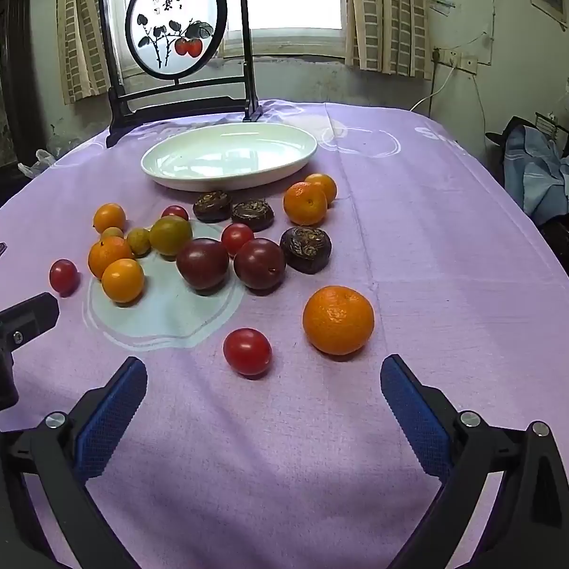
From the camera's view, does putting your hand on the left side of the red tomato at (247, 350) and pushing move the red tomato at (247, 350) toward the big orange at (337, 319)? Answer: yes
Suppose the big orange at (337, 319) stays put and the red tomato at (247, 350) is blown toward it. Would the red tomato at (247, 350) drift to the right in the photo? Answer: yes
